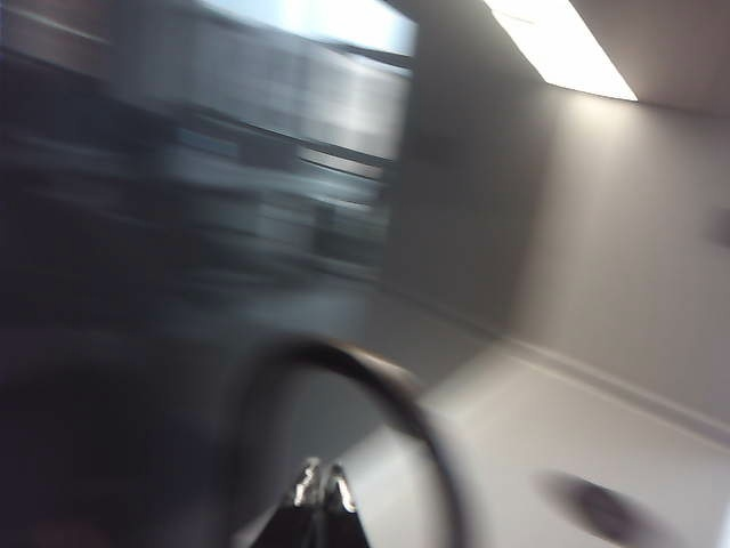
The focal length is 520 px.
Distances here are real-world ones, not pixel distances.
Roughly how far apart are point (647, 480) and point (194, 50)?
6.251 ft

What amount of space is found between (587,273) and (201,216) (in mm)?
1338

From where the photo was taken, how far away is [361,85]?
1983mm

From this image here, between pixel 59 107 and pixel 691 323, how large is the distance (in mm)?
1909

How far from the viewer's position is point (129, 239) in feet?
5.718

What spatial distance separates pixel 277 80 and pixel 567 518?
6.055 feet

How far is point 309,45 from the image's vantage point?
209.1cm

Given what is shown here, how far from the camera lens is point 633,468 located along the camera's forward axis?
109.3 centimetres

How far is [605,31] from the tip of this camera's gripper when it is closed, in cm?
102.7

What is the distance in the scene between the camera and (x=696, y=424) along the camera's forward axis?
132.4 centimetres

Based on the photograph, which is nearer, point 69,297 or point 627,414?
point 627,414

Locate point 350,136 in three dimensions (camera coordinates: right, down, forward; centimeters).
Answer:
(-9.4, -54.5, 202.9)

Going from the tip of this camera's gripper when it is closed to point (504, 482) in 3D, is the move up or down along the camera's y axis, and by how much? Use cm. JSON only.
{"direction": "down", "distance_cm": 33.1}

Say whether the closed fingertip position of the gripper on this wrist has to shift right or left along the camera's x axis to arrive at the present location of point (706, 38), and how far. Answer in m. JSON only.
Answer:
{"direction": "right", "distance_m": 0.561}

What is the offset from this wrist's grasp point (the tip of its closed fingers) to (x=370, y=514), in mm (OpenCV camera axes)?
(2, 313, 668)

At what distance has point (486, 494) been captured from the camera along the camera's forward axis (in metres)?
0.876

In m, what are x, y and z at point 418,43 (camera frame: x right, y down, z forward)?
(0.130, -0.695, 1.561)

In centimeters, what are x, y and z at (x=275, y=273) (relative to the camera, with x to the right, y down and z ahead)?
(-40.0, -0.8, 208.2)

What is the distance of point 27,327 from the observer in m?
1.533

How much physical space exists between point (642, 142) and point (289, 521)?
57.51 inches

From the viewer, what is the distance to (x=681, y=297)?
1316mm

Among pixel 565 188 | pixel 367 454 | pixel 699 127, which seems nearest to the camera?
pixel 367 454

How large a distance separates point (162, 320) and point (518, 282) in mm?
1179

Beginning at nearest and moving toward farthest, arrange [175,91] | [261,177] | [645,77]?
1. [645,77]
2. [175,91]
3. [261,177]

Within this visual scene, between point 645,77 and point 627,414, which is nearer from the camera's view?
point 645,77

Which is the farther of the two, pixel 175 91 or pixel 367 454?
pixel 175 91

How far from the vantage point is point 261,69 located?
204.1 centimetres
